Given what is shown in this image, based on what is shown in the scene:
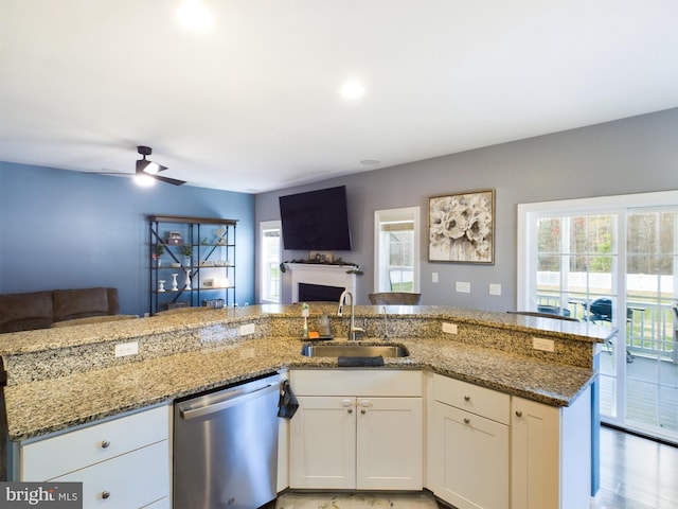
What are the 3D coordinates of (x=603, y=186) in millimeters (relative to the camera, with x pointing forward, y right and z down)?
(3053, 2349, -607)

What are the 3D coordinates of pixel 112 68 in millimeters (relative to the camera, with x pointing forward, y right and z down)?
(2160, -1423, -1169)

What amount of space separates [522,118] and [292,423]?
2.98m

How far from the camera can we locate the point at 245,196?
22.7 feet

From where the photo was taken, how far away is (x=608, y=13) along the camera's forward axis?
5.40 feet

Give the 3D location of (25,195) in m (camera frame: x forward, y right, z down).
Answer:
(4.63, -4.22, -0.79)

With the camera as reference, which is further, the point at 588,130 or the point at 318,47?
the point at 588,130

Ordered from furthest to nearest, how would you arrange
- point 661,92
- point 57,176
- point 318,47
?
point 57,176 → point 661,92 → point 318,47

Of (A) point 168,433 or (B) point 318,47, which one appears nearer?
(A) point 168,433

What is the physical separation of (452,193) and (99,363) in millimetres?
3669

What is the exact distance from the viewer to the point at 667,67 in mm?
2131

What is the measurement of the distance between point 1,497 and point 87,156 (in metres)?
4.01

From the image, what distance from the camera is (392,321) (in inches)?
102

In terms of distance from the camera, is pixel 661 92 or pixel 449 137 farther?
pixel 449 137

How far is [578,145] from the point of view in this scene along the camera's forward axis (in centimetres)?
317

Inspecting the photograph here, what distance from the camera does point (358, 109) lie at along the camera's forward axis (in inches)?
110

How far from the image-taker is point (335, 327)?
2.61m

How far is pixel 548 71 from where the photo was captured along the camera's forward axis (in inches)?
85.4

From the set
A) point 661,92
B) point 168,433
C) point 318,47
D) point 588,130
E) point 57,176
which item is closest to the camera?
point 168,433

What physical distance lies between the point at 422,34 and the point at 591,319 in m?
2.99

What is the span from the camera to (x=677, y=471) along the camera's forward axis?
2.45 metres

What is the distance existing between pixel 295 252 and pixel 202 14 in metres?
4.71

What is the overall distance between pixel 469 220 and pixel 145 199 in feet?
16.5
